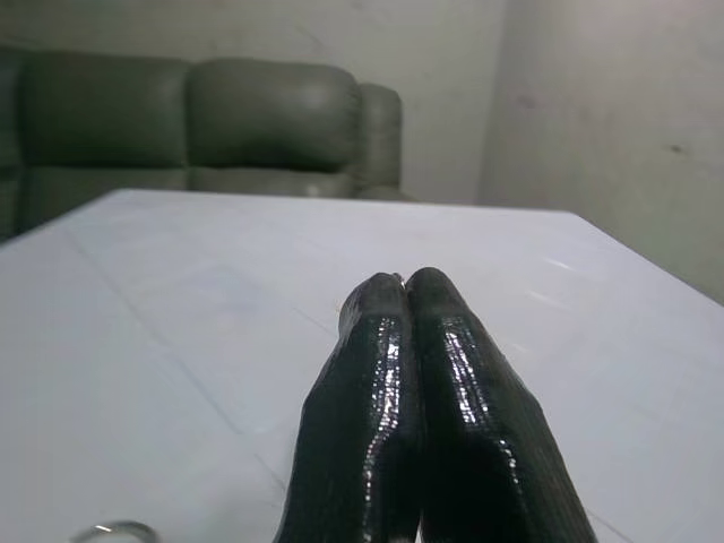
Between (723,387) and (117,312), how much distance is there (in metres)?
0.47

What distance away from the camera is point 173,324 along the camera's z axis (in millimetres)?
363

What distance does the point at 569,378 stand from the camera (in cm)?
33.3

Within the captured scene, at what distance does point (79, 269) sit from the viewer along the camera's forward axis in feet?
1.46

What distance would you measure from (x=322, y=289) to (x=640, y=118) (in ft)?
2.69

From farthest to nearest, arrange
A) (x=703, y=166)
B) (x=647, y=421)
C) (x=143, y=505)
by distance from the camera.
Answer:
(x=703, y=166), (x=647, y=421), (x=143, y=505)

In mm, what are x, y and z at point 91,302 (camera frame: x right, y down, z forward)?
(-221, 30, 385)

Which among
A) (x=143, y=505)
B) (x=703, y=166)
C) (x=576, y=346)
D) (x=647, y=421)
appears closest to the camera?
(x=143, y=505)

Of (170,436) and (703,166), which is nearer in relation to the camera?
(170,436)

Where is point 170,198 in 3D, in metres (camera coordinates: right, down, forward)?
(-0.344, -0.125, 0.852)

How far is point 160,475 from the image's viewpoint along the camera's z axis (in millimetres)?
227

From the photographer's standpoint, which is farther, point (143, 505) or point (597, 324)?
point (597, 324)

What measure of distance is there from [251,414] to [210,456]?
0.04 meters

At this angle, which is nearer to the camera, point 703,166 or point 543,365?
point 543,365

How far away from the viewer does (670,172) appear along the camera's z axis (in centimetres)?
84.9

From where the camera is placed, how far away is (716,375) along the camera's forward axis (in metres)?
0.36

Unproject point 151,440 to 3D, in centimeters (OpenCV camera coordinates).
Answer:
(-11.0, 9.3, 24.8)

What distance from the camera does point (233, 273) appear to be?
1.522 ft

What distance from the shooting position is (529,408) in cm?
6.4

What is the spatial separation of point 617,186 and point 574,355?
2.458 feet

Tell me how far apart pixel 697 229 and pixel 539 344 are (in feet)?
2.08

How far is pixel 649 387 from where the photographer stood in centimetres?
33.2

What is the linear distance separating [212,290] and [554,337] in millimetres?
303
